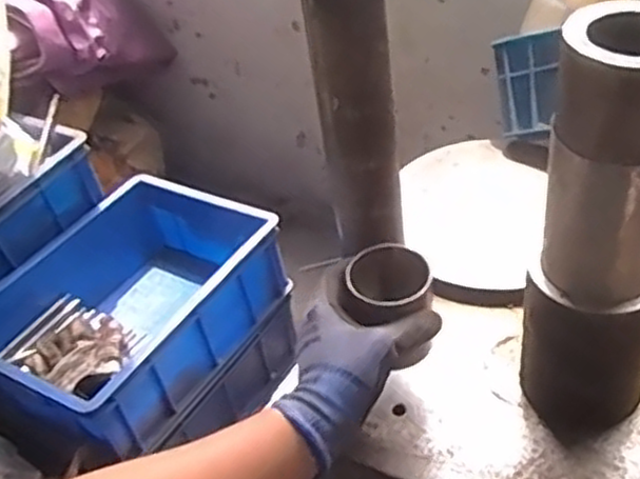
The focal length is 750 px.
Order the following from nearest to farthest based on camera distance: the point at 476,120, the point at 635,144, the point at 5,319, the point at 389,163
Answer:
the point at 635,144 < the point at 389,163 < the point at 5,319 < the point at 476,120

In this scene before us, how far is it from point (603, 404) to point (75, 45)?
3.328ft

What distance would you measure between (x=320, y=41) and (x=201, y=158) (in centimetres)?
100.8

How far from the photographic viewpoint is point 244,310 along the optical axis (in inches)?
44.55

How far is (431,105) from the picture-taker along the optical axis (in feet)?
4.132

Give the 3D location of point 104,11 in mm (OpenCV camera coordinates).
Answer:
(-350, -379, 1340)

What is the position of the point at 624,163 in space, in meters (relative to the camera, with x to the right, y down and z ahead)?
(0.195, -0.049, 0.463)

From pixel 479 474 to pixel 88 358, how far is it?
652 mm

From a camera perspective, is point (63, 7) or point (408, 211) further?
point (63, 7)

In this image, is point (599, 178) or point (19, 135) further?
point (19, 135)

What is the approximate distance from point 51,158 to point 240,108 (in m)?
0.455

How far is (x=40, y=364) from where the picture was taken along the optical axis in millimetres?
1092

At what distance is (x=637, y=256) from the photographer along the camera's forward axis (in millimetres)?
512

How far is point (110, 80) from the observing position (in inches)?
56.26

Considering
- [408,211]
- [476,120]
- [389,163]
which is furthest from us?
[476,120]

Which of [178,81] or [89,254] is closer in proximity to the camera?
[89,254]

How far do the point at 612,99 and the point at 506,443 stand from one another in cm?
32.6

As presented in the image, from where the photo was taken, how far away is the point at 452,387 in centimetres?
67.5

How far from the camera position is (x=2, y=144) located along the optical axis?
116.2 centimetres

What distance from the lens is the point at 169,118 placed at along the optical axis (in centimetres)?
154.7

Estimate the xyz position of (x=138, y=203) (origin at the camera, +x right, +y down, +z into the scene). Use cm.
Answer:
(-28.1, -5.6, 125.5)

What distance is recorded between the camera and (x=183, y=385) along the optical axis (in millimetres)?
1074

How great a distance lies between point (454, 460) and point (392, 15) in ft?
2.590
